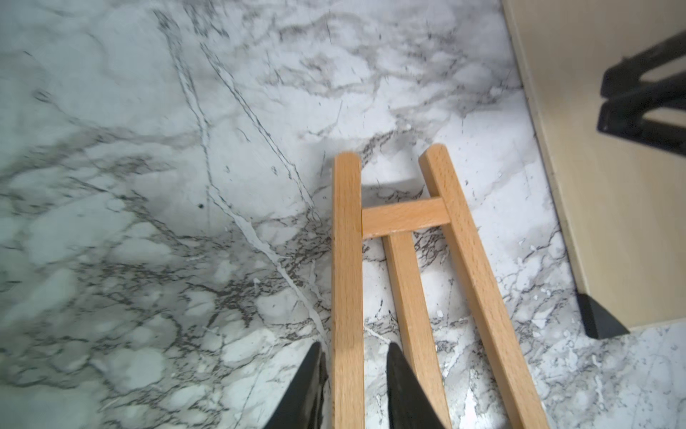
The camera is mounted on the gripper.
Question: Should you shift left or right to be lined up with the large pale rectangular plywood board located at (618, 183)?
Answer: With respect to the fingers, the large pale rectangular plywood board is located on the right.

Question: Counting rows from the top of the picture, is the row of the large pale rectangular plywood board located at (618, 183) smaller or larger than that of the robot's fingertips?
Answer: The row number is smaller for the large pale rectangular plywood board located at (618, 183).

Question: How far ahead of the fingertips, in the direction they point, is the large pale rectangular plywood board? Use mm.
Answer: The gripper's remaining advance to be level with the large pale rectangular plywood board is 159 mm.

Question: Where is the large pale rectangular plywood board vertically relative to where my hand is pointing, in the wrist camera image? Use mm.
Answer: From the hand camera's perspective, the large pale rectangular plywood board is offset from the gripper centerline by 12 mm up.

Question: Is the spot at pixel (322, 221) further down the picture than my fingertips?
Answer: No.

